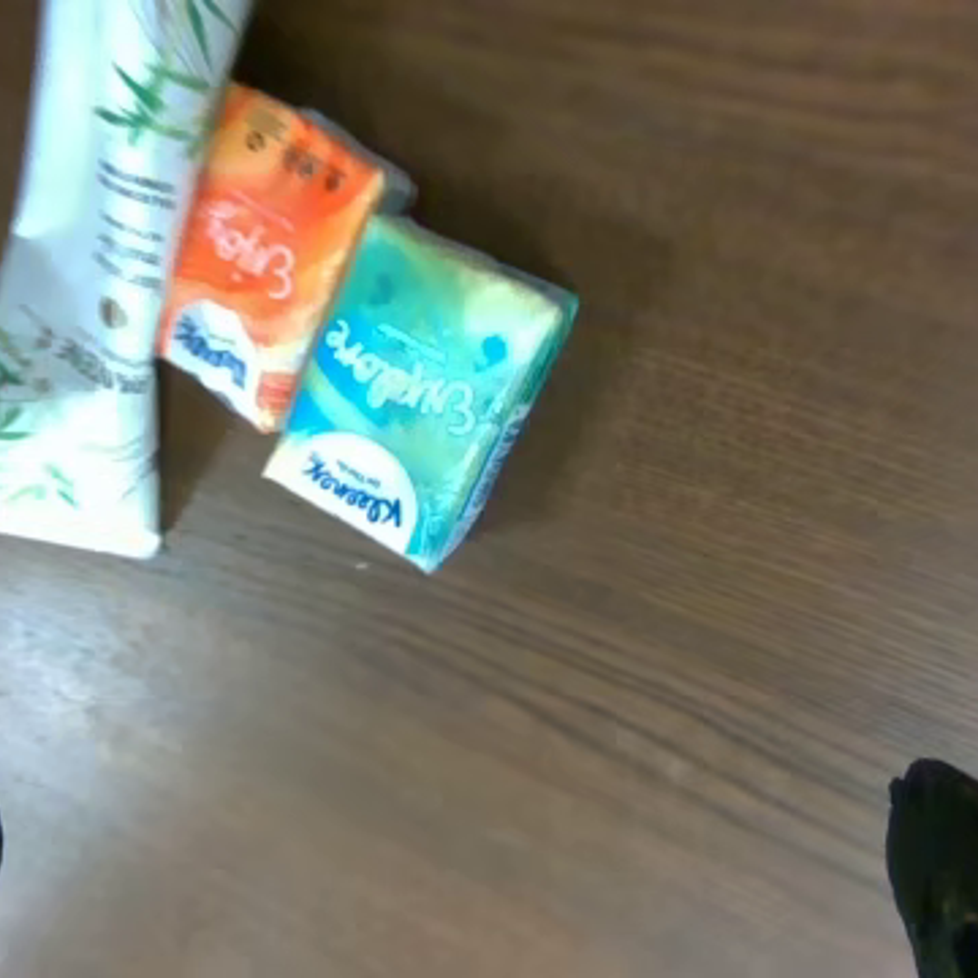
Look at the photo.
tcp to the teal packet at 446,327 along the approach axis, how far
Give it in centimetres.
12.9cm

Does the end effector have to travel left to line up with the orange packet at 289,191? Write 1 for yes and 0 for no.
1

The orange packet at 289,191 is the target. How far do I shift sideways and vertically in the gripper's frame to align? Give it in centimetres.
left by 3.7cm, then up by 4.7cm

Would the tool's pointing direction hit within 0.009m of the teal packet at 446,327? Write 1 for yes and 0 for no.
0

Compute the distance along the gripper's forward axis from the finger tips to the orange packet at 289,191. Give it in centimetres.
15.4cm

